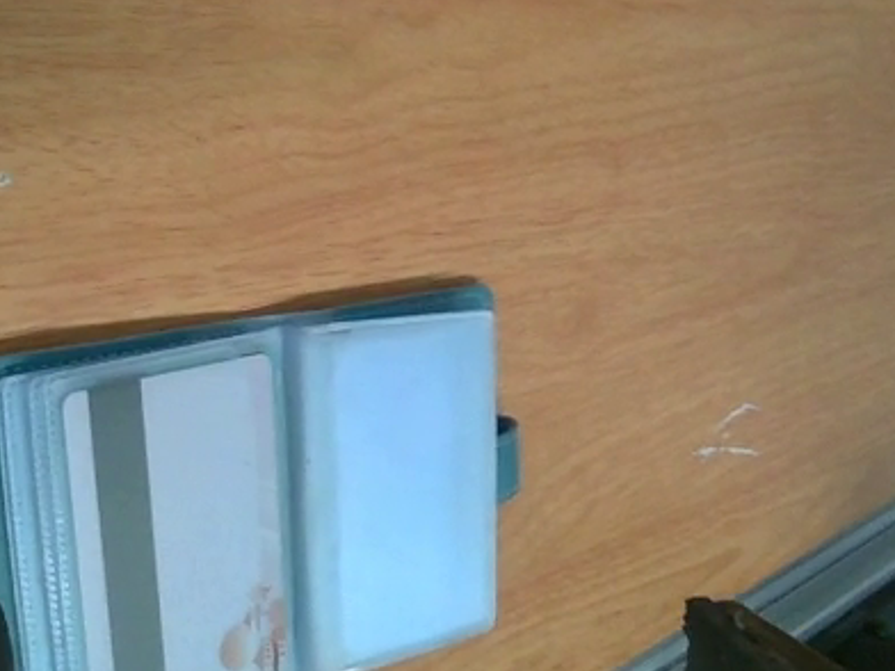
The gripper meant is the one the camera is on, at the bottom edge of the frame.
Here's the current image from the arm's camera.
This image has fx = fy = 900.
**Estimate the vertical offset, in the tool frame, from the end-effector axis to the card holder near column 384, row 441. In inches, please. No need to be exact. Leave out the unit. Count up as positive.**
-2

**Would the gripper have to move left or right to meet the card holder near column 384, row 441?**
right

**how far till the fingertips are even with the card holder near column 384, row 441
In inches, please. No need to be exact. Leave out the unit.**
5

